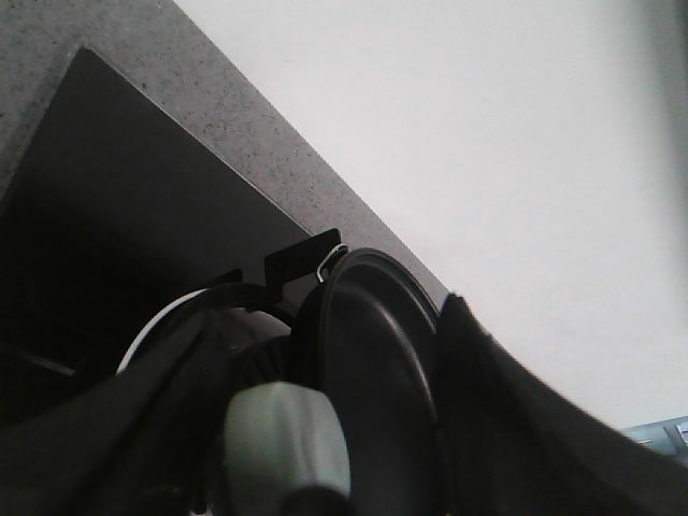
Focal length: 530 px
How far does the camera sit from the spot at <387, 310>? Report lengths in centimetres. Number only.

29.0

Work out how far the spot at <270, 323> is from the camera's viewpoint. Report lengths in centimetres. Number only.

29.1

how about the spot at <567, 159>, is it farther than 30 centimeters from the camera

yep

